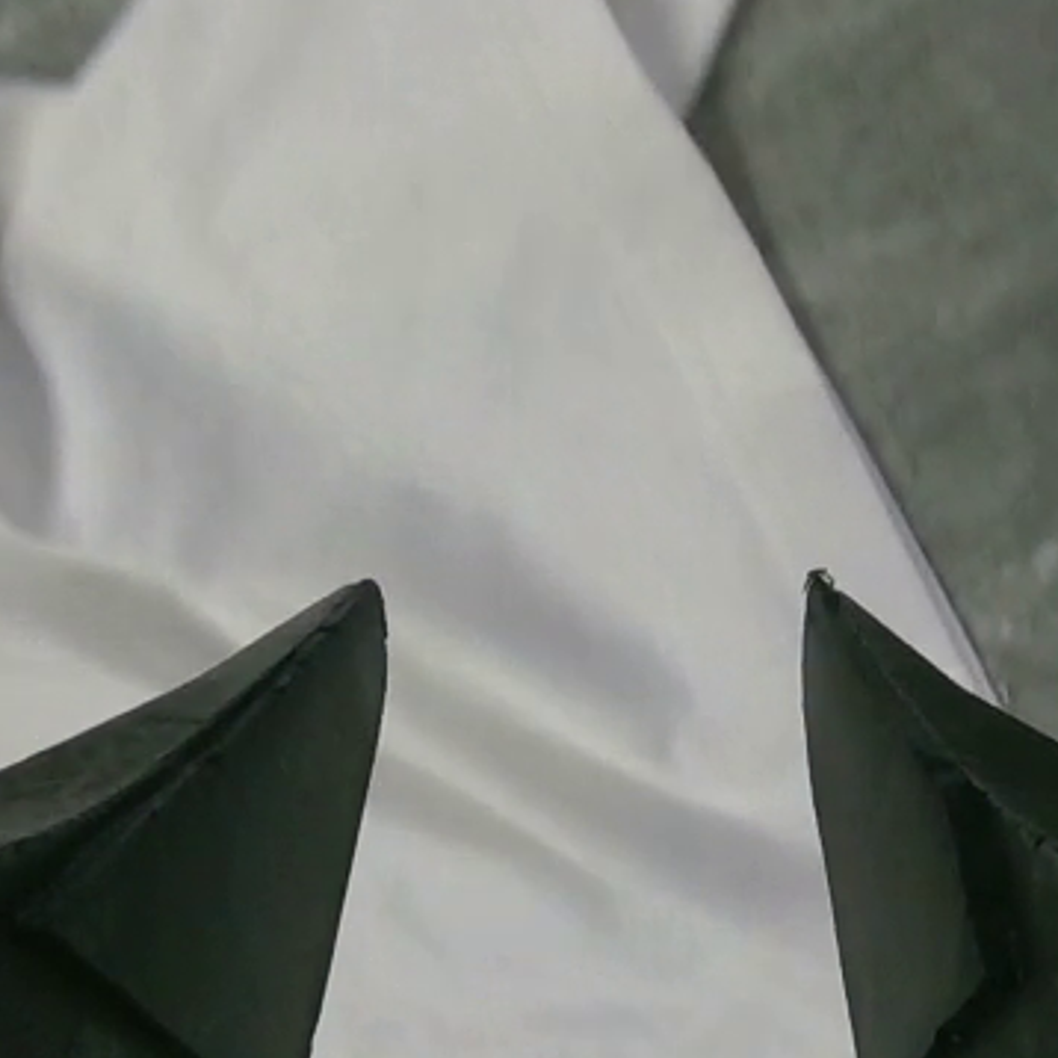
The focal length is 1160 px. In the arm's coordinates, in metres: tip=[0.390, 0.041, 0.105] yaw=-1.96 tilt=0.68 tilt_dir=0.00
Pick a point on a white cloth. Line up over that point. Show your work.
White cloth: pixel (364, 279)
Going straight down, the gripper lands at: (747, 451)
Offset right in the image ≈ -0.085 m
Offset up in the image ≈ 0.032 m
Image right, in the arm's axes = (cos(yaw), sin(yaw)) = (cos(-1.96), sin(-1.96)) = (-0.379, -0.925)
Image up, in the arm's axes = (-sin(yaw), cos(yaw)) = (0.925, -0.379)
Move = offset right * image right + offset up * image up = -0.085 * (-0.379, -0.925) + 0.032 * (0.925, -0.379) = (0.062, 0.066) m
Target = tip + move = (0.390, 0.041) + (0.062, 0.066) = (0.452, 0.107) m
Length of the move = sqrt(0.062^2 + 0.066^2) = 0.091 m
Lined up already (within 0.02 m)? 0.091 >= 0.02, so no
